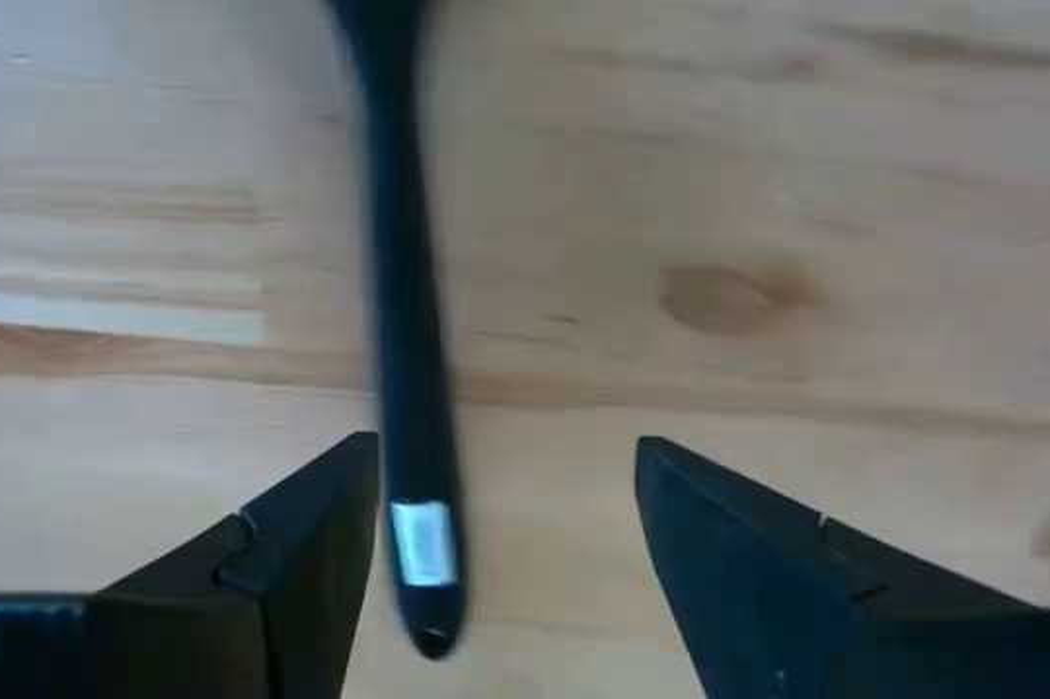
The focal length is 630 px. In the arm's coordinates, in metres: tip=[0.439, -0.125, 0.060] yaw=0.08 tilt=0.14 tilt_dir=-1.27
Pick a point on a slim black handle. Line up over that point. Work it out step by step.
Slim black handle: pixel (404, 368)
Where the gripper would land: (480, 340)
Gap right in the image: about -0.019 m
Gap up in the image: about -0.006 m
Image right, in the arm's axes = (cos(yaw), sin(yaw)) = (cos(0.08), sin(0.08)) = (0.997, 0.080)
Image up, in the arm's axes = (-sin(yaw), cos(yaw)) = (-0.080, 0.997)
Move = gap right * image right + gap up * image up = -0.019 * (0.997, 0.080) + (-0.006) * (-0.080, 0.997) = (-0.018, -0.008) m
Goal = tip + move = (0.439, -0.125) + (-0.018, -0.008) = (0.421, -0.133) m
Length of the move = sqrt((-0.018)^2 + (-0.008)^2) = 0.01970 m
Lined up before moving (within 0.02 m)? 0.01970 < 0.02, so yes
